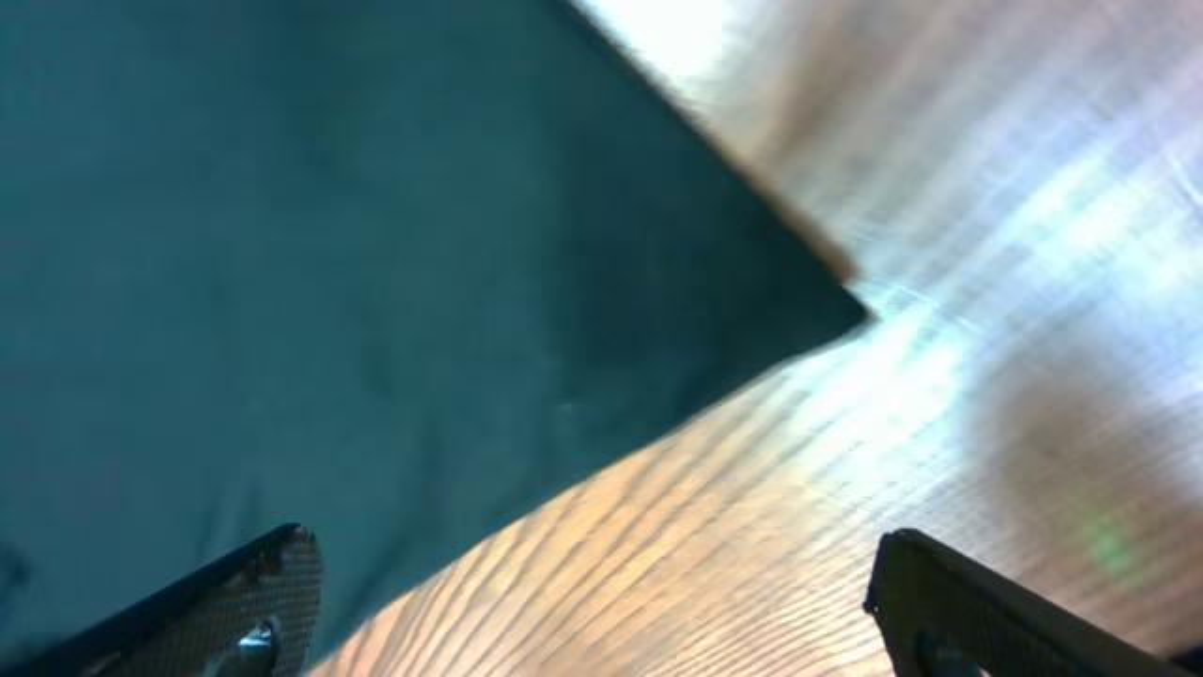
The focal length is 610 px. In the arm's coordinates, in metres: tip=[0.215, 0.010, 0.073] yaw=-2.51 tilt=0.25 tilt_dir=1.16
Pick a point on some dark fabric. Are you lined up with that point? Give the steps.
Dark fabric: pixel (395, 266)
Spot straight below the gripper: (665, 308)
Gap right in the picture ≈ -0.078 m
Gap up in the picture ≈ 0.004 m
Picture right, in the arm's axes = (cos(yaw), sin(yaw)) = (cos(-2.51), sin(-2.51)) = (-0.807, -0.590)
Picture up, in the arm's axes = (-sin(yaw), cos(yaw)) = (0.590, -0.807)
Move = gap right × picture right + gap up × picture up = -0.078 × (-0.807, -0.590) + 0.004 × (0.590, -0.807) = (0.065, 0.043) m
Target = tip + move = (0.215, 0.010) + (0.065, 0.043) = (0.280, 0.053) m
Length of the move = √(0.065² + 0.043²) = 0.078 m
Lined up (within 0.02 m)? 0.078 ≥ 0.02, so no
